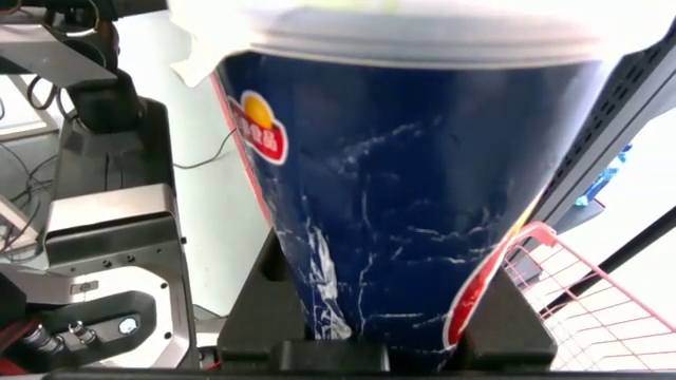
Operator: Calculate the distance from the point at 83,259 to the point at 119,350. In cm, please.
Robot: 11.4
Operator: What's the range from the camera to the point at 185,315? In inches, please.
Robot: 14.0
